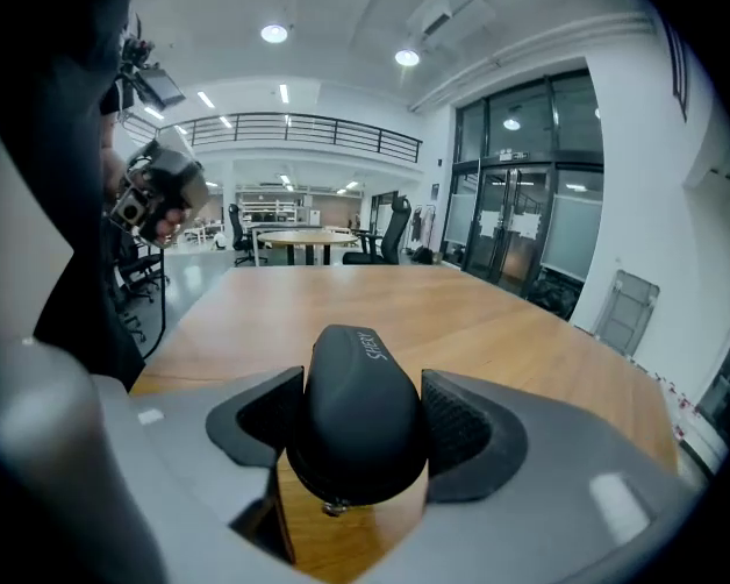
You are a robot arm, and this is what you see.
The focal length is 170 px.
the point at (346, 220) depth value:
574 centimeters
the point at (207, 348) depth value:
21 centimeters
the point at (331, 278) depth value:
53 centimeters
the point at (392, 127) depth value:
377 centimeters
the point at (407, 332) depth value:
31 centimeters
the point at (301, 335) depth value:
27 centimeters
